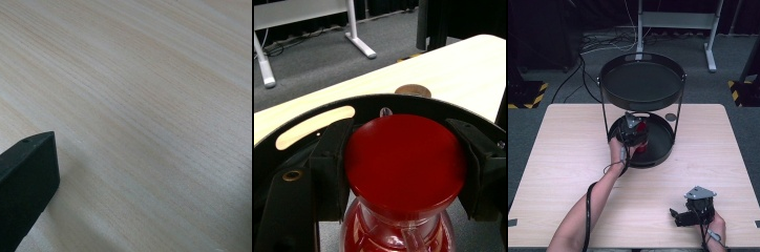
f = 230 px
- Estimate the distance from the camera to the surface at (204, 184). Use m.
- The camera is 0.122 metres from the surface at (204, 184).
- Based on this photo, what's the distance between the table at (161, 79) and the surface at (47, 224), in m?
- Approximately 0.111 metres.
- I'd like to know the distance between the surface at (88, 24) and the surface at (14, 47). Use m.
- ~0.059 metres
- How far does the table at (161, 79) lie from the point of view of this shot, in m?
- 0.156 metres, roughly.
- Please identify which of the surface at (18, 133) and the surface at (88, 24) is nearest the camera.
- Looks like the surface at (18, 133).
